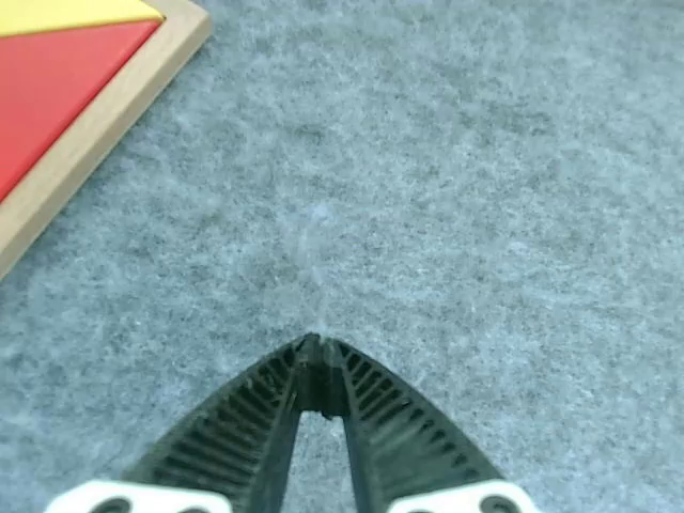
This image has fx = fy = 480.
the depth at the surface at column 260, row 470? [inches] About 3.2 inches.
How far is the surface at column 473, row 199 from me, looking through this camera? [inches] 6.5 inches, roughly.
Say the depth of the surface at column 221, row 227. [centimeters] Approximately 15.0 centimeters.
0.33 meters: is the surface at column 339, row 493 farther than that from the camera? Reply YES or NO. NO
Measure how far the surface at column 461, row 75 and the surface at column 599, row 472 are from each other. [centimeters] Straight line: 14.0 centimeters.
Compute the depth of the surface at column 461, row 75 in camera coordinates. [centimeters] It's 17.6 centimeters away.
